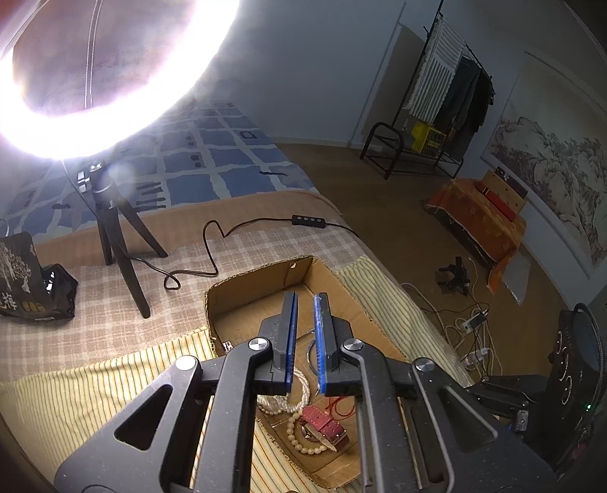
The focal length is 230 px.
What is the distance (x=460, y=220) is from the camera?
1312mm

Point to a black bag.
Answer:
(34,284)

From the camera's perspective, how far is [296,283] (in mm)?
349

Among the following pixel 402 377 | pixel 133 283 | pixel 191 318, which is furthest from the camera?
pixel 191 318

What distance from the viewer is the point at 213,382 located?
6.0 cm

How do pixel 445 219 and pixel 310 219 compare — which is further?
pixel 445 219

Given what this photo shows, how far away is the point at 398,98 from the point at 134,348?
7.986ft

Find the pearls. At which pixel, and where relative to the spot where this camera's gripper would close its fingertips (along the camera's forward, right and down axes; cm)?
[282,401], offset (9.2, -2.5, 15.2)

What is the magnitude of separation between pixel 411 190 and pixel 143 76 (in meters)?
1.874

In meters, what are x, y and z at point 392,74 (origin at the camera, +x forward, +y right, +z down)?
(1.571, 0.770, -1.452)

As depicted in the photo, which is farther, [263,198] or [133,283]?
[263,198]

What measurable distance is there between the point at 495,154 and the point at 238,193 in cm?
318.3

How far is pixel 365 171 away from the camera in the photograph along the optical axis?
5.505ft

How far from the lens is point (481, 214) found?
3.809ft

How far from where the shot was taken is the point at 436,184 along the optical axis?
2041 millimetres

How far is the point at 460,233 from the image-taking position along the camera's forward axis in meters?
1.335

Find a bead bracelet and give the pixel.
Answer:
[304,446]

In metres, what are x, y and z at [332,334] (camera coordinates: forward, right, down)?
(0.087, 0.011, 0.038)

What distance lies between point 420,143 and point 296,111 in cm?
109.1

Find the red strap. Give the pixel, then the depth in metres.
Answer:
[326,427], 0.165 metres

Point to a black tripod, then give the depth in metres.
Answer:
(121, 243), 0.212 metres

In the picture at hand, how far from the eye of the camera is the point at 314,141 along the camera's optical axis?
5.914 feet
